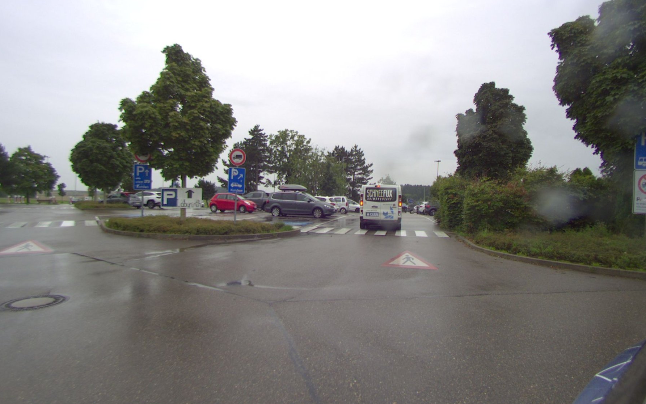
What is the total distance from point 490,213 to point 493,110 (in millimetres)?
8178

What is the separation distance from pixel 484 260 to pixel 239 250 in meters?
5.85

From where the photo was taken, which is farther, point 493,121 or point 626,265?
point 493,121

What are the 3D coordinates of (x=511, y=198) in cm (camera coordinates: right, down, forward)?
(625, -12, 1203)

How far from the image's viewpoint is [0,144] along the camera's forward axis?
142ft

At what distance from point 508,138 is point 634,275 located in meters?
12.0

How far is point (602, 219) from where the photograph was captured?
13395 mm

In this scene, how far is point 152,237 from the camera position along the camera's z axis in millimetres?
11265

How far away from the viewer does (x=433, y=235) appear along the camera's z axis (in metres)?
13.4

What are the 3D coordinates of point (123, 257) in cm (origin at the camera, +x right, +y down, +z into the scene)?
(-449, 119, 804)

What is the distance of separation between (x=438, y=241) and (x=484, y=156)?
8.39 m

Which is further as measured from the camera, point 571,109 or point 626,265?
point 571,109

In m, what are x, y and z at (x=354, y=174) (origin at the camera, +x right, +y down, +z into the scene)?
(6.11, -5.22, 70.80)

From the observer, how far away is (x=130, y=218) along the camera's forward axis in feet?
43.8

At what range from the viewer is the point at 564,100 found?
954 centimetres

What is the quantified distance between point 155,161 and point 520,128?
54.3ft

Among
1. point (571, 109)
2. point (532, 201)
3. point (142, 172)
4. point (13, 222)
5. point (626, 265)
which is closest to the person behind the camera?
point (626, 265)

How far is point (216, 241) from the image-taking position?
11217mm

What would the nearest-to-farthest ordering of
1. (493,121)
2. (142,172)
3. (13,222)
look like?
(142,172)
(13,222)
(493,121)

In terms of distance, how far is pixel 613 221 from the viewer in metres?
12.9

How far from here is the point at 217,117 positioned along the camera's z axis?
43.0ft

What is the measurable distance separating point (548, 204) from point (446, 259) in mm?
6306

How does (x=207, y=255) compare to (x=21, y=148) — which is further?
(x=21, y=148)
